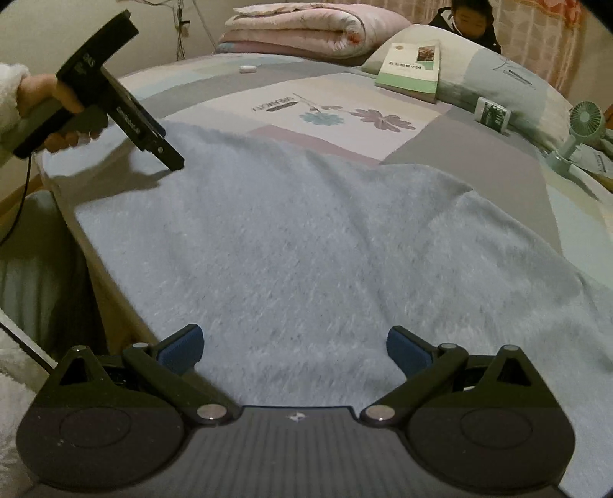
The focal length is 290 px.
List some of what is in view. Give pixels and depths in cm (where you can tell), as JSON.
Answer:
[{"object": "green-edged paperback book", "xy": [412, 66], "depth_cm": 60.4}, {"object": "small mint desk fan", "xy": [577, 132]}, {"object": "rolled pink quilt", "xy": [306, 25], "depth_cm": 83.1}]

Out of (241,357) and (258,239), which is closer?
(241,357)

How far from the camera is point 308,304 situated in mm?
161

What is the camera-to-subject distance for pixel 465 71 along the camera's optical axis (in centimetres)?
55.0

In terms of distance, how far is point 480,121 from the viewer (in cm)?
51.3

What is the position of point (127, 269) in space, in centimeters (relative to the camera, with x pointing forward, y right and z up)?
(17.2, -11.7, -0.4)

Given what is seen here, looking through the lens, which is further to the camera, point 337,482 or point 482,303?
point 482,303

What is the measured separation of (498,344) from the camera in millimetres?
139

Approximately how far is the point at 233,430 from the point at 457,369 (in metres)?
0.07

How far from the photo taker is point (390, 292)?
0.17m

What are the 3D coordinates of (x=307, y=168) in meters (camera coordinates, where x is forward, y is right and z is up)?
(0.257, 0.009, 0.090)

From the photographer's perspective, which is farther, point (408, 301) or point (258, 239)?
point (258, 239)

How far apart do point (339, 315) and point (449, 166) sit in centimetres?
28.5

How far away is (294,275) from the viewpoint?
17.5 centimetres

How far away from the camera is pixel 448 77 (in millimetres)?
577

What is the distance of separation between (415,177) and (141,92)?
714 mm

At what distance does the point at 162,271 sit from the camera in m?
0.17

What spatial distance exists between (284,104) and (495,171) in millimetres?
364
